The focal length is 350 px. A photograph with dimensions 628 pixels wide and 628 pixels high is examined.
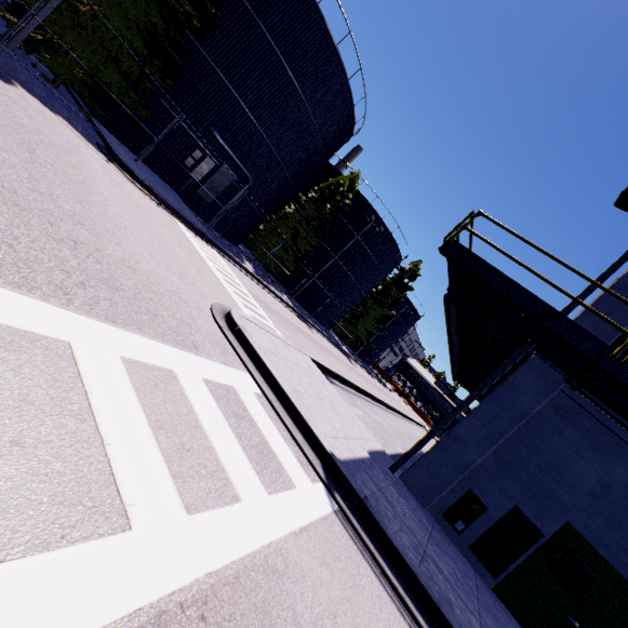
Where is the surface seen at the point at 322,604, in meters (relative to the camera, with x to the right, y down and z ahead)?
(0.08, 2.84, 3.43)

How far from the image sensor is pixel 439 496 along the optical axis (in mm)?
8988

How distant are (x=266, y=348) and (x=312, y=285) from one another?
91.8 feet

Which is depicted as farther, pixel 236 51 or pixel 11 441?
pixel 236 51

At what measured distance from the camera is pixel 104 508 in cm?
236

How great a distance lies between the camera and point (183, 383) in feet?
14.7

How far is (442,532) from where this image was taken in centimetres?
873

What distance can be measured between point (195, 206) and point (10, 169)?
1601 centimetres

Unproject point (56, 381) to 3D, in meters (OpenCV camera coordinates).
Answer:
(-2.11, 0.55, 2.84)

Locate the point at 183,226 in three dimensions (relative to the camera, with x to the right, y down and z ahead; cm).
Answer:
(-535, -359, 1411)

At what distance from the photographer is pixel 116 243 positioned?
6.35 metres

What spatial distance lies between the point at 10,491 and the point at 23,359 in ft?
3.76

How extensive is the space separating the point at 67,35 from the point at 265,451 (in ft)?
52.1

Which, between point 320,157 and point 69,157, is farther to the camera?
point 320,157

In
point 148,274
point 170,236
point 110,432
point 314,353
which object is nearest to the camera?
point 110,432

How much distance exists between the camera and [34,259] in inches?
152

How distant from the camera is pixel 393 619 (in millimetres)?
4287

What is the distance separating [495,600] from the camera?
25.8 ft

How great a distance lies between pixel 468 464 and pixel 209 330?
24.1ft

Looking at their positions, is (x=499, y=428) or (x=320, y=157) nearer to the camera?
(x=499, y=428)

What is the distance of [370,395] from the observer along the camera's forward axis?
2208cm

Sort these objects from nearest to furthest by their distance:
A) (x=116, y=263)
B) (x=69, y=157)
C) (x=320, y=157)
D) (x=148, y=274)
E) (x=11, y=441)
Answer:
(x=11, y=441), (x=116, y=263), (x=148, y=274), (x=69, y=157), (x=320, y=157)

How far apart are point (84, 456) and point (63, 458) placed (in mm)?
162
